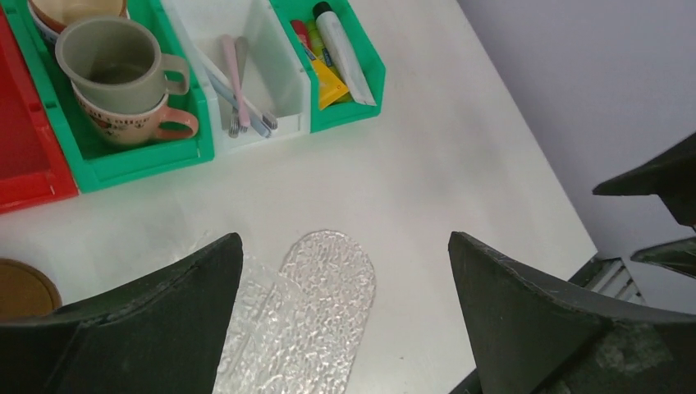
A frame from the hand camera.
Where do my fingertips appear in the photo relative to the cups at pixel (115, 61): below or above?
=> below
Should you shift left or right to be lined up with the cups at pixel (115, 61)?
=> left
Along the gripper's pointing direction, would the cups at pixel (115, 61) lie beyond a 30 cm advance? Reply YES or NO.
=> NO
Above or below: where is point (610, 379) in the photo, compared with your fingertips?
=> below
